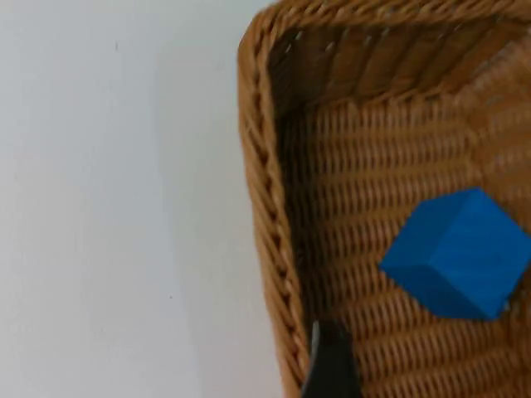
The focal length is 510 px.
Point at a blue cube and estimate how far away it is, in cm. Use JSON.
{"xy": [460, 254], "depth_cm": 25.5}
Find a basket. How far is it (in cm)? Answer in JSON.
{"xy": [380, 107], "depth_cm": 31.1}
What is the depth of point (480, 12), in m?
0.263
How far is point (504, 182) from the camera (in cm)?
31.6
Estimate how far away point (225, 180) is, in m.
0.288
